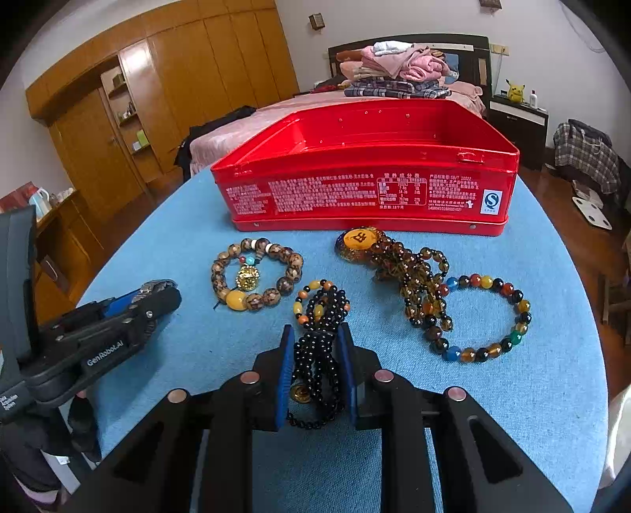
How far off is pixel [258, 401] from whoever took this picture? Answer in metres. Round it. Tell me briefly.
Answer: The distance between the lens and pixel [258, 401] is 0.07 meters.
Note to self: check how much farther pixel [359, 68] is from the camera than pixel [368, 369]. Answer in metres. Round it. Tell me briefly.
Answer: The camera's distance to pixel [359, 68] is greater than its distance to pixel [368, 369] by 0.98 meters.
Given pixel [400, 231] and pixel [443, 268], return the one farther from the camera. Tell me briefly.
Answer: Comparing pixel [443, 268] and pixel [400, 231], the more distant object is pixel [400, 231].
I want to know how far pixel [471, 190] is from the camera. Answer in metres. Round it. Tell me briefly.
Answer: The distance between the lens and pixel [471, 190] is 0.13 meters.
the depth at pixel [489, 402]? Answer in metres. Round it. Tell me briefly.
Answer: The distance from the camera to pixel [489, 402] is 0.08 meters.
